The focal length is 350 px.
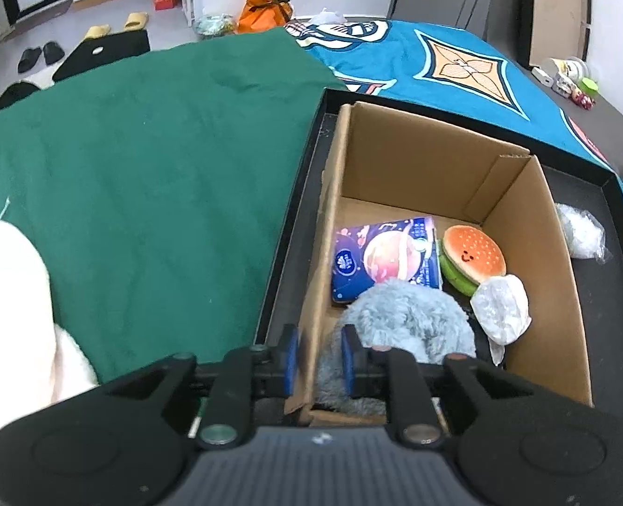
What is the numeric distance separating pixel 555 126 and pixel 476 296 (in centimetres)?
43.0

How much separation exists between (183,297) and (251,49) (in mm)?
379

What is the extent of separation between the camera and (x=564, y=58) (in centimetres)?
63.1

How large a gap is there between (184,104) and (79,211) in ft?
0.58

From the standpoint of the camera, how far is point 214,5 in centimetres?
110.8

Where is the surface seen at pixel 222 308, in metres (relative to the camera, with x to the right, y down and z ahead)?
(-0.065, 0.040, 0.246)

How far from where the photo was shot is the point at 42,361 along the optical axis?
0.581 feet

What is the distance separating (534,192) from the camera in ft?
0.71

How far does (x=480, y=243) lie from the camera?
239 mm

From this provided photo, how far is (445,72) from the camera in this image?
0.46 m

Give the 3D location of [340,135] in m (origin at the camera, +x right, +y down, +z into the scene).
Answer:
(0.017, -0.070, 0.199)

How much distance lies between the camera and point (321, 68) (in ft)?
1.38

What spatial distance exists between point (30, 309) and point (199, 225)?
16.5 centimetres

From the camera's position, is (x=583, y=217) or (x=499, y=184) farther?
(x=583, y=217)

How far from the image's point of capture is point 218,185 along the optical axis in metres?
0.30

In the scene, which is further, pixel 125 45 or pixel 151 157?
pixel 125 45

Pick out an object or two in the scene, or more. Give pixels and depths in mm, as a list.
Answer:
- fuzzy grey plush (411, 320): 168 mm
- cardboard box (554, 275): 182 mm

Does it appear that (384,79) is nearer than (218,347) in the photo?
No
